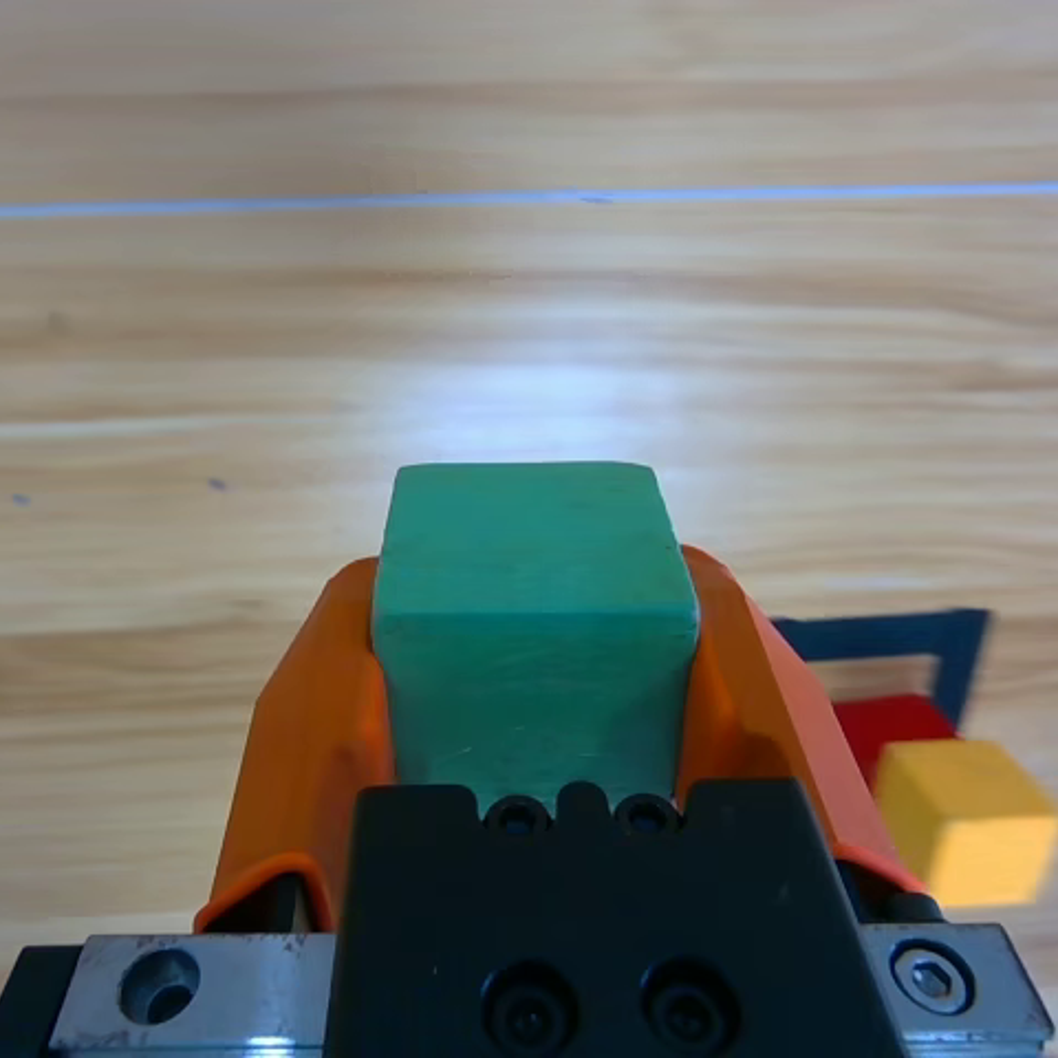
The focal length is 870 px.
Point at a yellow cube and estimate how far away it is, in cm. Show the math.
Pixel: (968, 823)
Edge pixels: (969, 741), (969, 907)
Size in the image = 907 − 741 = 166 px
Physical size ≈ 5.5 cm
Distance from the camera = focal length × physical size ÷ size in the image = 870 × 5.5 ÷ 166 = 28.8 cm
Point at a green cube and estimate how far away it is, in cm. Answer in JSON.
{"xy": [532, 624], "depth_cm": 10.4}
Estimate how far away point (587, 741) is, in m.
0.117
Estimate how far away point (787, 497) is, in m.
0.312
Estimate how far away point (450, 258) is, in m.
0.272
